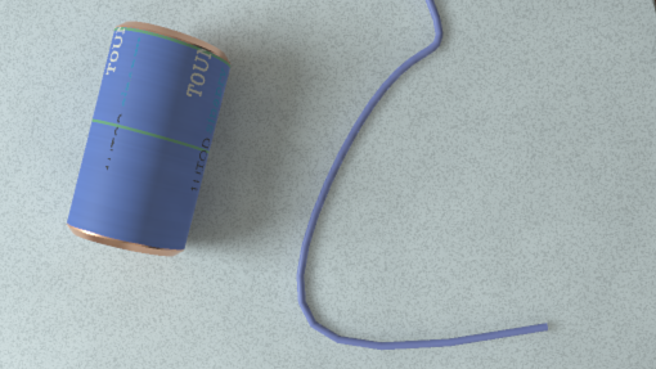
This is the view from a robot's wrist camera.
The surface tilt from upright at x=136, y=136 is 80 degrees.
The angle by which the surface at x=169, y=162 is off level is 44 degrees.
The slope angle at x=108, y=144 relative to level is 16 degrees.
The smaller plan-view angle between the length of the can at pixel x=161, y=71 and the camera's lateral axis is 75 degrees.
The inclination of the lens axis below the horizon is 81 degrees.
